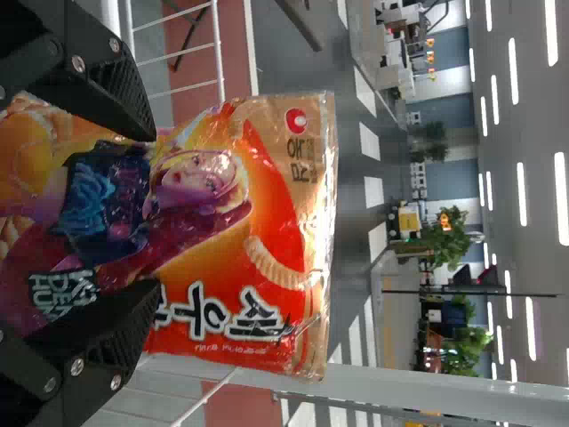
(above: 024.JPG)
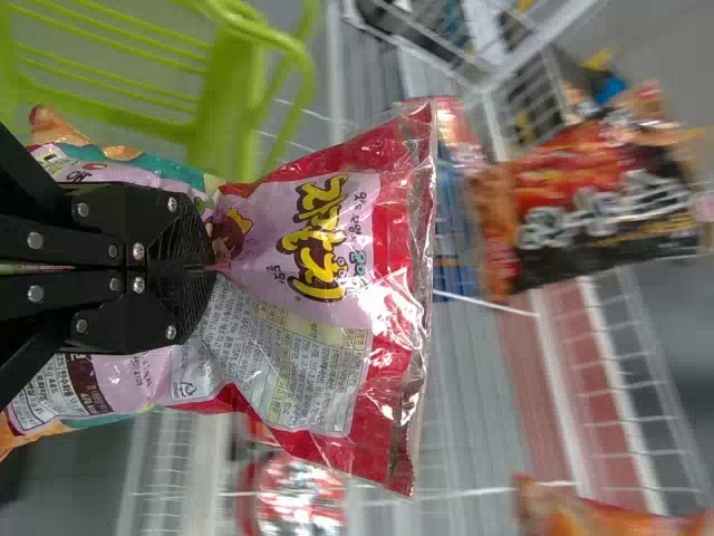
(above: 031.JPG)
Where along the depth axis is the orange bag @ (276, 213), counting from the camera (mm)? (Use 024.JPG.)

171 mm

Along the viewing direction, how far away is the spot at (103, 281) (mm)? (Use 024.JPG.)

163 mm

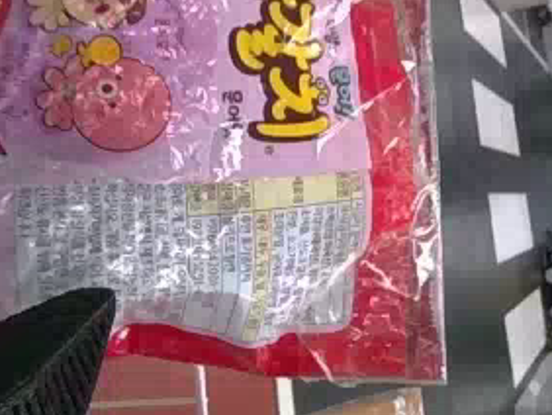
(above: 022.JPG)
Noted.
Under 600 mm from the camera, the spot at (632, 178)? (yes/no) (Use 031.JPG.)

yes

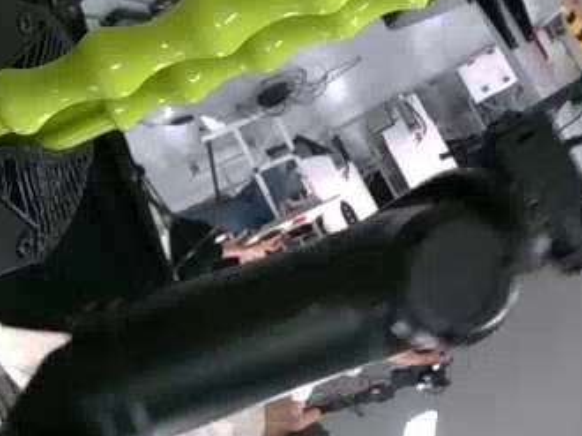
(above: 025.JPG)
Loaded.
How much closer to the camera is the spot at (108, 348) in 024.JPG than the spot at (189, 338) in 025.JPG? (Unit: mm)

260 mm

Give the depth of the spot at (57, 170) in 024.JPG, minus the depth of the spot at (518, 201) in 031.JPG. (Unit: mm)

-262 mm

